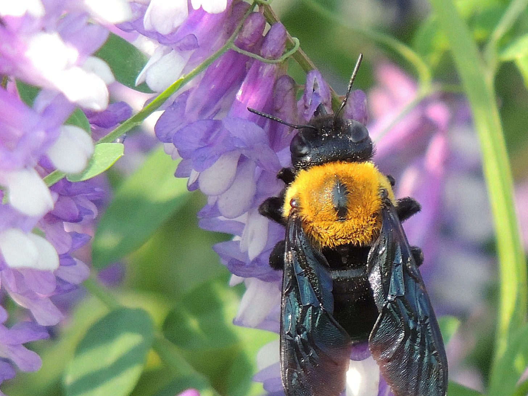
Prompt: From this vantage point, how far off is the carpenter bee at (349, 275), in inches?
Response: approx. 4.2in

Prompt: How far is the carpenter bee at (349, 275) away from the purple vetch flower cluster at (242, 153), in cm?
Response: approx. 1.4cm

